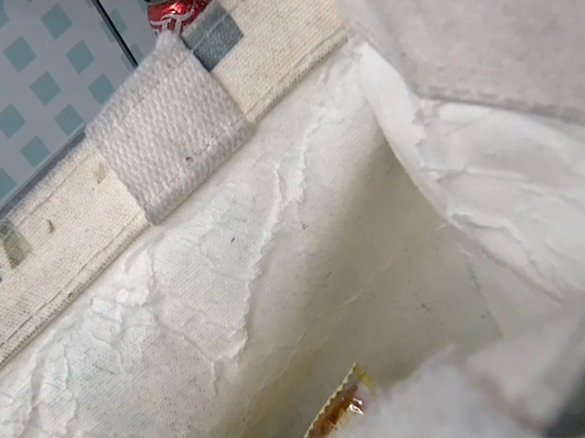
| distance camera to the spot at <44, 263> | 16.3 centimetres |
| the spot at <220, 180> depth | 16.8 centimetres |
| the spot at <306, 277> depth | 18.6 centimetres |
| the spot at <34, 401> depth from viewpoint | 17.0 centimetres |
| point-to-point distance the spot at <507, 166>–the spot at <215, 250> | 9.7 centimetres |
